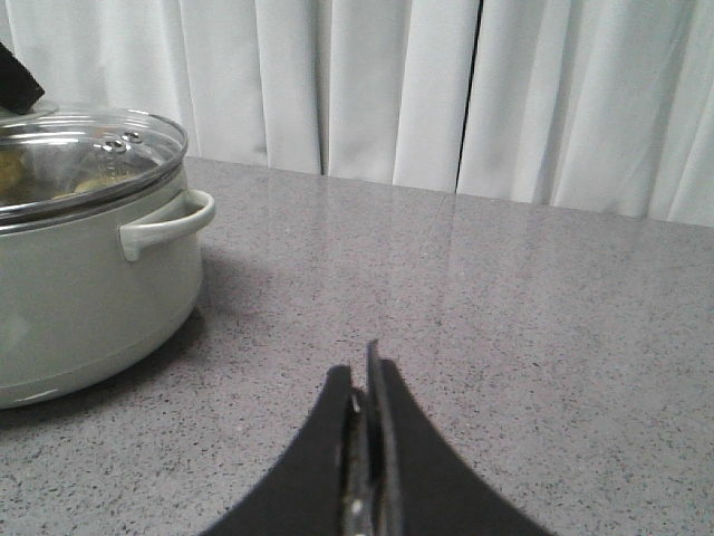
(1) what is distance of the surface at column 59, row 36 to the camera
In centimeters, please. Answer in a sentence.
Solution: The camera is separated from the surface at column 59, row 36 by 84.4 centimeters.
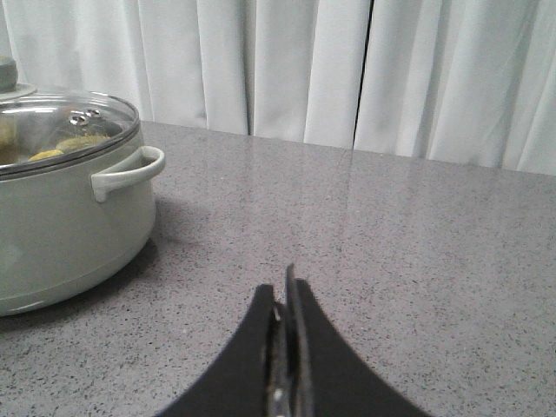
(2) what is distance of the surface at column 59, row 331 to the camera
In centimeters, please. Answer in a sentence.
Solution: The camera is separated from the surface at column 59, row 331 by 35.6 centimeters.
